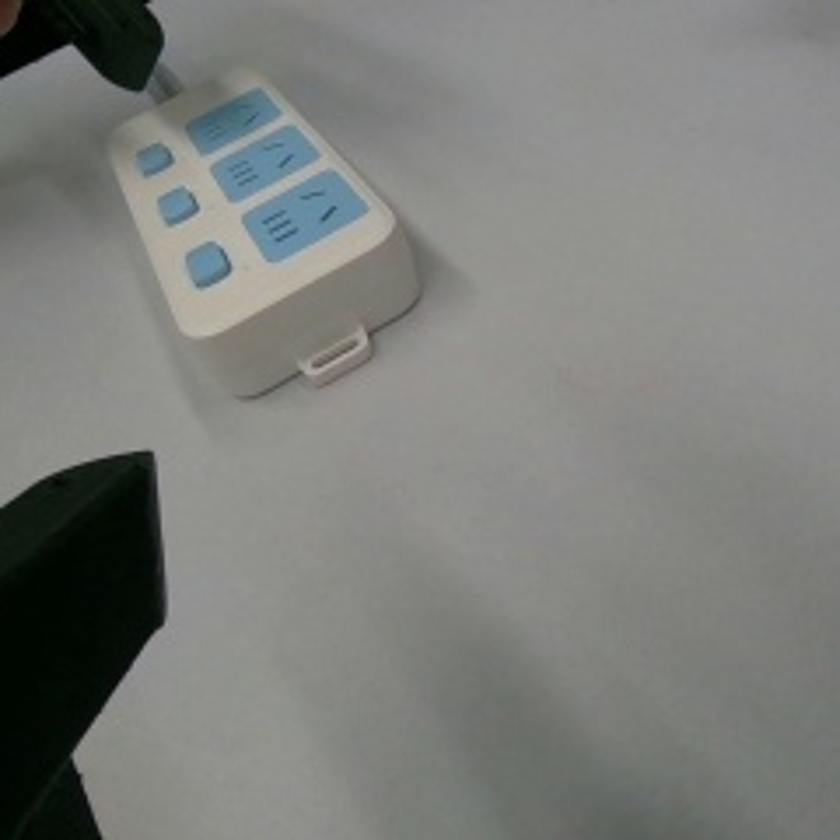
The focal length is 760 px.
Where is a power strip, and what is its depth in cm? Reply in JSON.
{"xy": [271, 236], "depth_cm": 22.9}
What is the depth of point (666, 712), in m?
0.145
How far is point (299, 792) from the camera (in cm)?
15.5
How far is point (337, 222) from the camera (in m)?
0.224
